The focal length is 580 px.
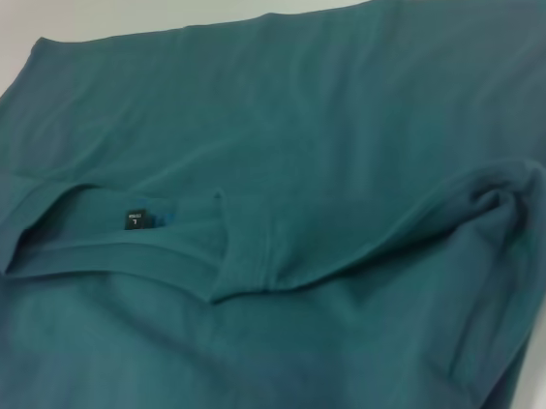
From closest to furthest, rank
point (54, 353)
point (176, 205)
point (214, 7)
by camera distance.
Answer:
point (54, 353) < point (176, 205) < point (214, 7)

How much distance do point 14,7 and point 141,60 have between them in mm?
317

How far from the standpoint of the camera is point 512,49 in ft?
1.314

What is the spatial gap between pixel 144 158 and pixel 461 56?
0.780 ft

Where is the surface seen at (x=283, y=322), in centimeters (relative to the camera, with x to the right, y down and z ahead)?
(0.5, 6.2, 30.4)

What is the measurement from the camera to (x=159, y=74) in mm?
515

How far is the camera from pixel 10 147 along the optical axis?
507 mm

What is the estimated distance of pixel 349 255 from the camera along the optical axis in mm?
322

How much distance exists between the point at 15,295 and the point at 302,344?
0.203m

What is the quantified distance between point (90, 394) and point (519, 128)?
0.284 meters

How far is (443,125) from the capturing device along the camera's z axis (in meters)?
0.371

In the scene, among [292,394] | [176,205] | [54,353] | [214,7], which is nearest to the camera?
[292,394]

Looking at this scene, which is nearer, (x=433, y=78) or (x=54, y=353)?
(x=54, y=353)

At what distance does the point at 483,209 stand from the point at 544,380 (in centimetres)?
8.9

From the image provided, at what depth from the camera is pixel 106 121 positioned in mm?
489

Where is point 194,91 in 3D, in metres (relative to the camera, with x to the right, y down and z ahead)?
(-0.065, -0.093, 0.483)

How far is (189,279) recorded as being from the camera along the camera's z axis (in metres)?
0.345

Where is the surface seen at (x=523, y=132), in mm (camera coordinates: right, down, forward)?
(145, -42, 346)

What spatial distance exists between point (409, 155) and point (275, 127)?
104 mm

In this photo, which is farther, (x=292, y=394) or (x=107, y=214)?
(x=107, y=214)

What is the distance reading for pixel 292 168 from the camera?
1.265 ft

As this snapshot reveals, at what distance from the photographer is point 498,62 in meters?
0.396
